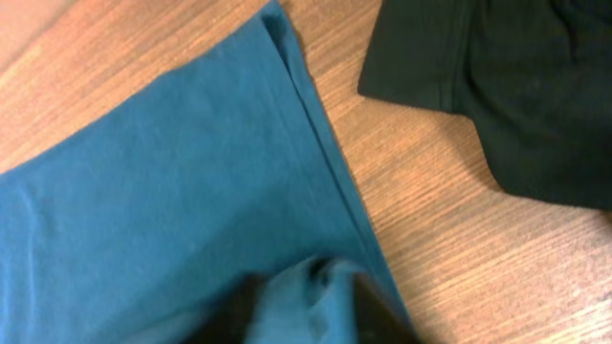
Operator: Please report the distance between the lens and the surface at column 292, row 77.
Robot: Approximately 0.248 m
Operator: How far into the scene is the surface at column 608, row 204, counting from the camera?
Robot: Approximately 0.163 m
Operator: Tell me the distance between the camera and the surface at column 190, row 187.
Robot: Approximately 0.262 m
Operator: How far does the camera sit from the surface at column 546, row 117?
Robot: Approximately 0.172 m
